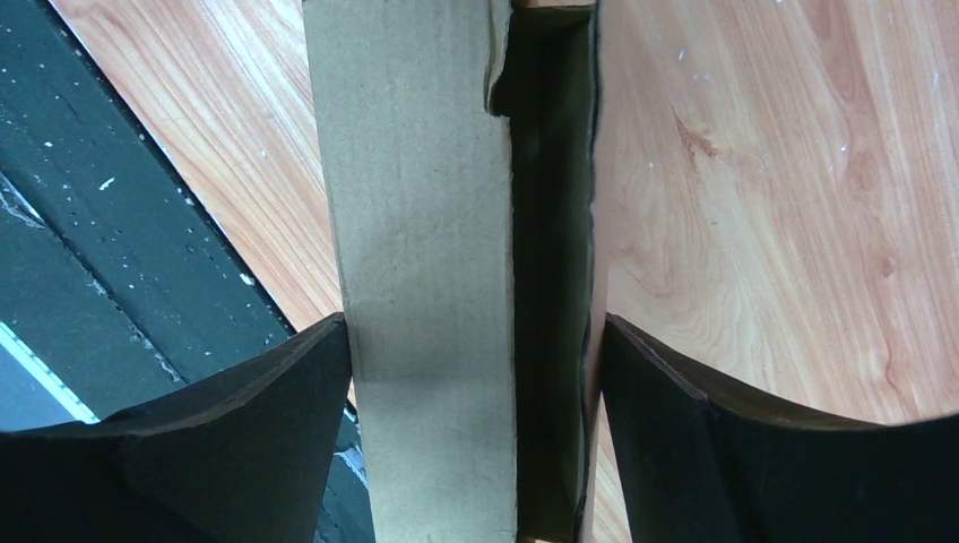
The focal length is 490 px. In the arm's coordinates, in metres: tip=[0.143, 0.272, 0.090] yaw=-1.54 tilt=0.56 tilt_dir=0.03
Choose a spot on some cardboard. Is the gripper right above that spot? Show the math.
Cardboard: pixel (454, 84)
Going straight down, the gripper lands at: (455, 327)
Offset right in the image ~ 0.003 m
Offset up in the image ~ 0.069 m
Image right, in the arm's axes = (cos(yaw), sin(yaw)) = (cos(-1.54), sin(-1.54)) = (0.031, -1.000)
Image up, in the arm's axes = (-sin(yaw), cos(yaw)) = (1.000, 0.031)
Move = offset right * image right + offset up * image up = 0.003 * (0.031, -1.000) + 0.069 * (1.000, 0.031) = (0.069, -0.001) m
Target = tip + move = (0.143, 0.272) + (0.069, -0.001) = (0.212, 0.271) m
Distance to move = sqrt(0.069**2 + (-0.001)**2) = 0.069 m
Lined up (within 0.02 m)? 0.069 >= 0.02, so no
